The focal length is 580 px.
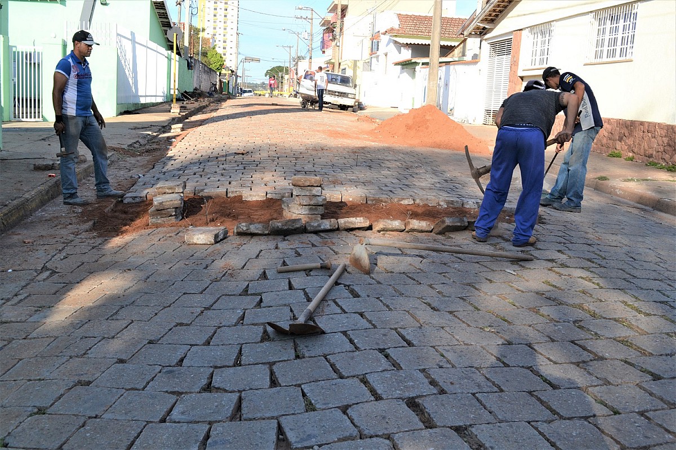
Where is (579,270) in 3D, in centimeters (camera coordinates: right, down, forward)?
(181, 34, 432)

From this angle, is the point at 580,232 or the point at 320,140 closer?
the point at 580,232

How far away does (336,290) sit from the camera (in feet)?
12.1

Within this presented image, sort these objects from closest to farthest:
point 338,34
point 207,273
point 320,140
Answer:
point 207,273
point 320,140
point 338,34

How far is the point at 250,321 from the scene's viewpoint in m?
3.21

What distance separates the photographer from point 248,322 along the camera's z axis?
10.5ft

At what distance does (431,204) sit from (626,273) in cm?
226

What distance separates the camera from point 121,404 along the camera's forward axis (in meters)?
2.38

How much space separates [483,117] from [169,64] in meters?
15.3

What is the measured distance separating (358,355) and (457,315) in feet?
2.70

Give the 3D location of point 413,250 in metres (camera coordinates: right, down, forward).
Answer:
(0.61, 0.21, 4.64)

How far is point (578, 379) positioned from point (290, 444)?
1397 millimetres

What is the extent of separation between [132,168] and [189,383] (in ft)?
23.7

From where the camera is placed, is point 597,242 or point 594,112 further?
point 594,112

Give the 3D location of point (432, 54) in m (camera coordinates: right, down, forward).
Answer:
(3.05, -5.52, 18.59)

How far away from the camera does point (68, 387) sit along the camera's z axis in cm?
251

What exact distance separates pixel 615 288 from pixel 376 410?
2.43 m

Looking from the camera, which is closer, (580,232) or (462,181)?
(580,232)

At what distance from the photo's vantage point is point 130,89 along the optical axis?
66.7 feet

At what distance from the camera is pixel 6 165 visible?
766 cm

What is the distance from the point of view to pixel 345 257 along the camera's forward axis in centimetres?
438

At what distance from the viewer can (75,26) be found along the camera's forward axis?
53.5 ft

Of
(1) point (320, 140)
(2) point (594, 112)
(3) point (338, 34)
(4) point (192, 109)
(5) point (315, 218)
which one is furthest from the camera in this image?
(3) point (338, 34)
